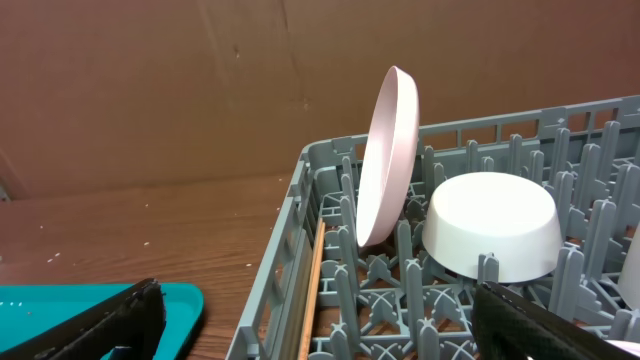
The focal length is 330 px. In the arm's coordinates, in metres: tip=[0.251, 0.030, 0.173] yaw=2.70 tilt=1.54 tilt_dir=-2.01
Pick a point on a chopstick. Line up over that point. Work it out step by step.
Chopstick: pixel (312, 290)
Going straight down, the gripper lands: below the image
Offset right in the image: about -0.034 m
Offset up in the image: about 0.166 m
Image right, in the arm's axes = (cos(yaw), sin(yaw)) = (cos(2.70), sin(2.70)) = (-0.904, 0.427)
Image up, in the arm's axes = (-sin(yaw), cos(yaw)) = (-0.427, -0.904)
Move = offset right * image right + offset up * image up = -0.034 * (-0.904, 0.427) + 0.166 * (-0.427, -0.904) = (-0.040, -0.165) m
New position = tip + move = (0.251, 0.030) + (-0.040, -0.165) = (0.211, -0.135) m
Length of the move = sqrt((-0.040)^2 + (-0.165)^2) = 0.170 m
Already lined up (within 0.02 m)? 0.170 >= 0.02, so no
